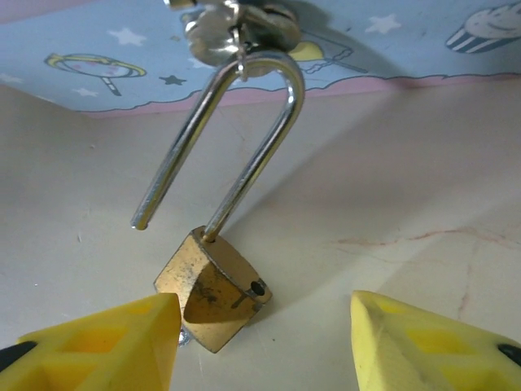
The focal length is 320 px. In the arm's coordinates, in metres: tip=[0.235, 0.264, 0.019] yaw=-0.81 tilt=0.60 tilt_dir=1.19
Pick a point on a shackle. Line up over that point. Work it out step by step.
Shackle: at (257, 57)
Going straight down, the gripper lands at: (263, 309)
Gap right in the image ≈ 0.008 m
Gap up in the image ≈ 0.058 m
Image right, in the arm's axes = (cos(yaw), sin(yaw)) = (cos(-0.81), sin(-0.81)) = (0.689, -0.724)
Image up, in the arm's axes = (-sin(yaw), cos(yaw)) = (0.724, 0.689)
Move = gap right × image right + gap up × image up = 0.008 × (0.689, -0.724) + 0.058 × (0.724, 0.689) = (0.048, 0.034) m
Goal = tip + move = (0.235, 0.264) + (0.048, 0.034) = (0.283, 0.298) m
Length of the move = √(0.048² + 0.034²) = 0.059 m
Lined up before the move (within 0.02 m)? 0.059 ≥ 0.02, so no
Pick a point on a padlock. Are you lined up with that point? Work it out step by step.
Padlock: at (221, 291)
Going straight down, the gripper lands at: (263, 309)
Gap right in the image ≈ -0.011 m
Gap up in the image ≈ 0.006 m
Image right, in the arm's axes = (cos(yaw), sin(yaw)) = (cos(-0.81), sin(-0.81)) = (0.689, -0.724)
Image up, in the arm's axes = (-sin(yaw), cos(yaw)) = (0.724, 0.689)
Move = gap right × image right + gap up × image up = -0.011 × (0.689, -0.724) + 0.006 × (0.724, 0.689) = (-0.003, 0.012) m
Goal = tip + move = (0.235, 0.264) + (-0.003, 0.012) = (0.232, 0.276) m
Length of the move = √((-0.003)² + 0.012²) = 0.012 m
Lined up (within 0.02 m)? 0.012 < 0.02, so yes
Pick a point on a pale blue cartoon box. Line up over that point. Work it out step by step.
Pale blue cartoon box: at (102, 57)
Going straight down, the gripper lands at: (263, 309)
Gap right in the image ≈ -0.033 m
Gap up in the image ≈ 0.066 m
Image right, in the arm's axes = (cos(yaw), sin(yaw)) = (cos(-0.81), sin(-0.81)) = (0.689, -0.724)
Image up, in the arm's axes = (-sin(yaw), cos(yaw)) = (0.724, 0.689)
Move = gap right × image right + gap up × image up = -0.033 × (0.689, -0.724) + 0.066 × (0.724, 0.689) = (0.025, 0.069) m
Goal = tip + move = (0.235, 0.264) + (0.025, 0.069) = (0.260, 0.333) m
Length of the move = √(0.025² + 0.069²) = 0.073 m
Lined up before the move (within 0.02 m)? 0.073 ≥ 0.02, so no
